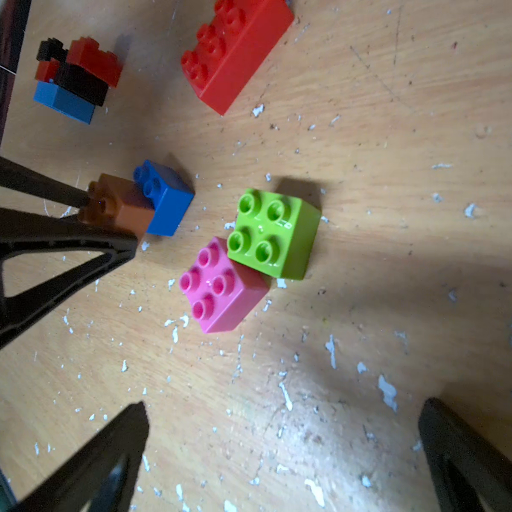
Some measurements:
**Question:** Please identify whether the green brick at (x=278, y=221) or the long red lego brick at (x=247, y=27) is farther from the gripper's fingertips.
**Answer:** The long red lego brick

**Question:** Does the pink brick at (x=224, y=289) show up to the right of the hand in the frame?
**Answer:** Nope

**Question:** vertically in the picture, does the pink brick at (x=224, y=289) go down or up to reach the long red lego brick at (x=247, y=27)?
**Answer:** Up

